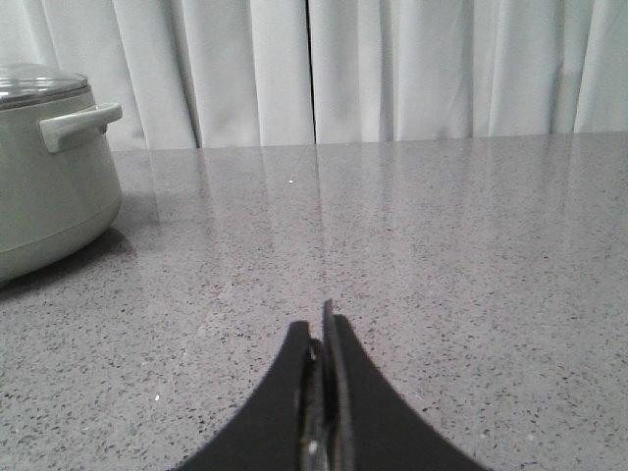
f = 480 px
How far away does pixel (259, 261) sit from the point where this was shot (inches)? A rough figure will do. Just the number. 15
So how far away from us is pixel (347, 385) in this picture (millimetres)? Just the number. 83
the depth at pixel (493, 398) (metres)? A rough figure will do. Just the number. 0.23
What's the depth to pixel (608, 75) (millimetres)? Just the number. 687
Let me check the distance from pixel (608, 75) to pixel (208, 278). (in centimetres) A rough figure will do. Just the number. 64
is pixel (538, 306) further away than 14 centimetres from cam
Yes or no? yes
